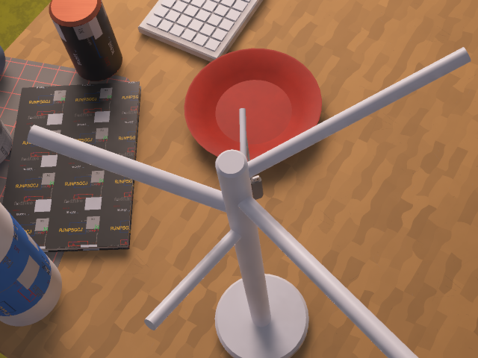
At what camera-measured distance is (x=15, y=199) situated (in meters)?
0.88

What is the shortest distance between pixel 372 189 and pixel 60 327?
400mm

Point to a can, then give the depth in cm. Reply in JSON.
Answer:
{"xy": [87, 37], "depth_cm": 88.1}

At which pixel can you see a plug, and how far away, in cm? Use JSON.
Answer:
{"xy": [257, 187], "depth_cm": 72.9}

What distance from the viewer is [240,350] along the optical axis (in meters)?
0.76

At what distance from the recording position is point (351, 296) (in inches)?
16.71

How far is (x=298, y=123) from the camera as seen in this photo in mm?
894

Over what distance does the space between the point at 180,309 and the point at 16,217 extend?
237mm

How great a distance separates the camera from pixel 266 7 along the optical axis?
1000mm

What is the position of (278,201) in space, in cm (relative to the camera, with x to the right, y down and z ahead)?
(4.8, 2.7, 85.7)

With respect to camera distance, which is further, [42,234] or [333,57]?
[333,57]

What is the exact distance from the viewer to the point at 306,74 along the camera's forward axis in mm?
915

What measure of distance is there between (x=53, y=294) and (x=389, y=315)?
37.9 centimetres

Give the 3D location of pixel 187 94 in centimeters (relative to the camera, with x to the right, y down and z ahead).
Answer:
(-6.7, -11.0, 91.4)

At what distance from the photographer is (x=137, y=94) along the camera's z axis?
93.4 centimetres

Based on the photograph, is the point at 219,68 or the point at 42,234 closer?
the point at 42,234

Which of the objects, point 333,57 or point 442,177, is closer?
point 442,177

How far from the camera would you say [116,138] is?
90.5 centimetres

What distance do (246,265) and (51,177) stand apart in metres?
0.38
